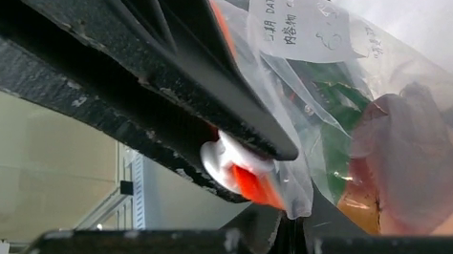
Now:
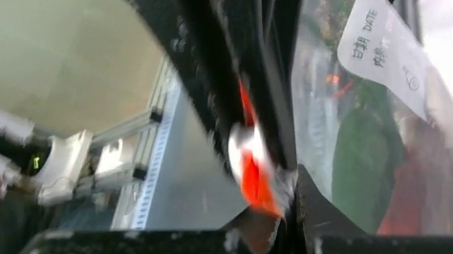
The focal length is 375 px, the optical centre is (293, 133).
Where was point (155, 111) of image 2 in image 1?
[123, 184]
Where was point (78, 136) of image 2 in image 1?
hidden
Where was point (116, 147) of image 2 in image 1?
hidden
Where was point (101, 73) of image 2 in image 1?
[64, 169]
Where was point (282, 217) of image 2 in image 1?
on the gripper
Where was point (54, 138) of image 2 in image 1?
hidden
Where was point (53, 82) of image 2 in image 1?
[16, 195]
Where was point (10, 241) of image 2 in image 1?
out of view
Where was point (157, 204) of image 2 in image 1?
out of view
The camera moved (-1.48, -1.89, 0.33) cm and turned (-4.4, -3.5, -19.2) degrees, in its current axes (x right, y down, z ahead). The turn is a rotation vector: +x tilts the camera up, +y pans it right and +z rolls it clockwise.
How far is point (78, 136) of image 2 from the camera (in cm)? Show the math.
Same point in image 1: hidden, so can't triangulate
Depth ≈ 90.9 cm
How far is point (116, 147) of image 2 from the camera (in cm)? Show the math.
Same point in image 1: hidden, so can't triangulate
Depth ≈ 83.4 cm
